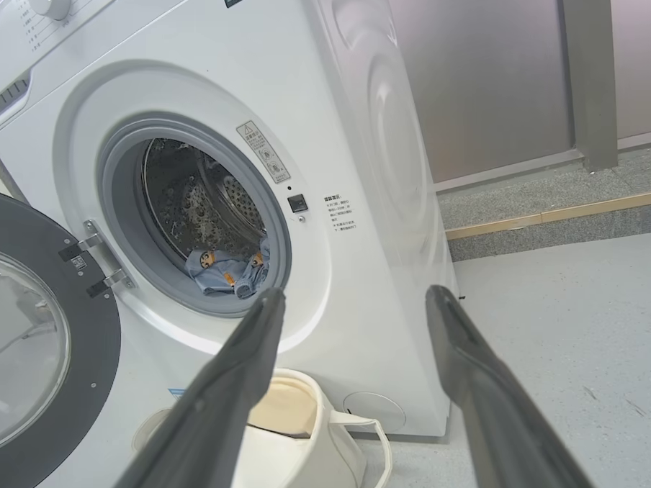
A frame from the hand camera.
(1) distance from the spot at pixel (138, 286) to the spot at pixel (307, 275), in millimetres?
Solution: 360 mm
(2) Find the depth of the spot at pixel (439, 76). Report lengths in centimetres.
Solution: 116.2 cm
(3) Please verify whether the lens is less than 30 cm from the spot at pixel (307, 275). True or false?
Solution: false
